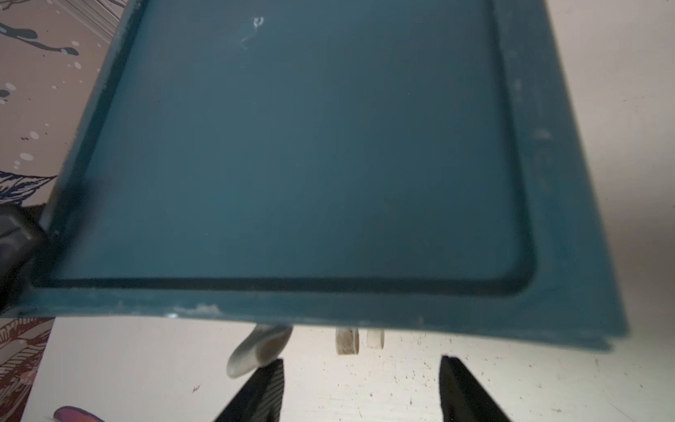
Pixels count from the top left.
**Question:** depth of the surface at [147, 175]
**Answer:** 0.105 meters

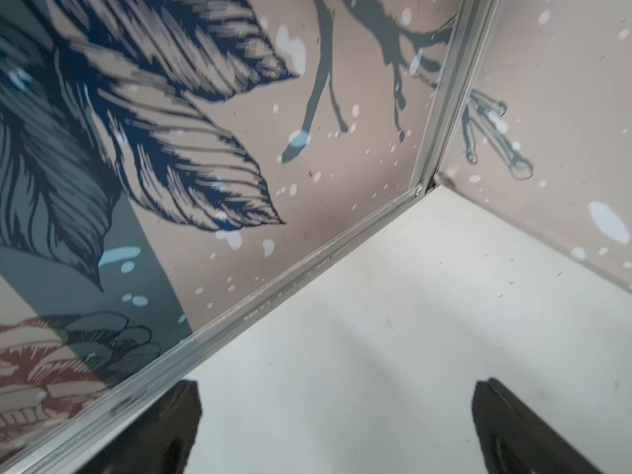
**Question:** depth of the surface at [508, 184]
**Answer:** 0.475 meters

